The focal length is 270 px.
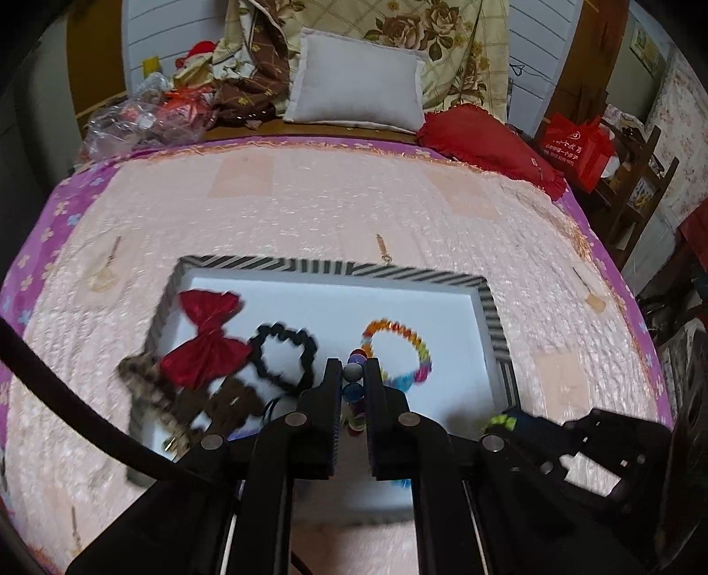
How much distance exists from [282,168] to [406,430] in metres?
0.44

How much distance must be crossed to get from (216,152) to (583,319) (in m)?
0.71

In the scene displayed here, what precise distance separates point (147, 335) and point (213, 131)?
2.181 feet

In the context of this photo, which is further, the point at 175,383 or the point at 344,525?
the point at 175,383

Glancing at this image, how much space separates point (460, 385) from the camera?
23.7 cm

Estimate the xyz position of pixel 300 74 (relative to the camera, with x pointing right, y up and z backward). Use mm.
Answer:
(-158, 647, -586)

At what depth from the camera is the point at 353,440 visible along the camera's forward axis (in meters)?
0.20

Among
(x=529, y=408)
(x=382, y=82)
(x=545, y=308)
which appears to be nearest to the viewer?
(x=529, y=408)

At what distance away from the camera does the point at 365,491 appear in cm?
17.6

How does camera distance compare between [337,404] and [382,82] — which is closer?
[337,404]

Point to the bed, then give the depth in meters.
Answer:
(310, 208), 0.357 meters

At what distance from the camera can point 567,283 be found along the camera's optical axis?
1.160 feet

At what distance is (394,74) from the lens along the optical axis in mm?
613

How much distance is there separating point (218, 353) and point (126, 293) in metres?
0.17

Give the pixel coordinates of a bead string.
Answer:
[353,381]

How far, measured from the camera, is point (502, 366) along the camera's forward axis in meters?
0.23

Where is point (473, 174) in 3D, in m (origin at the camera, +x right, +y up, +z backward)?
(0.239, 0.246, -0.470)

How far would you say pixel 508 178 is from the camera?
18.57 inches

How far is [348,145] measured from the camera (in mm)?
496

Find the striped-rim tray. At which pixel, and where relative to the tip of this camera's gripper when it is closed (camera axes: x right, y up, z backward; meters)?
(485, 287), offset (0.141, 0.045, -0.139)
